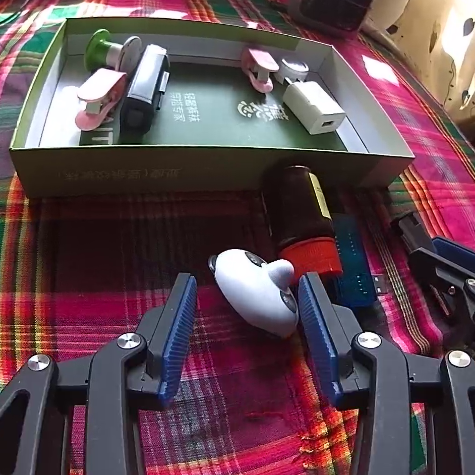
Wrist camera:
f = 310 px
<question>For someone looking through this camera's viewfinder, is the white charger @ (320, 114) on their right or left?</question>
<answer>Right</answer>
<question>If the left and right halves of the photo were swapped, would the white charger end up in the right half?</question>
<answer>No</answer>
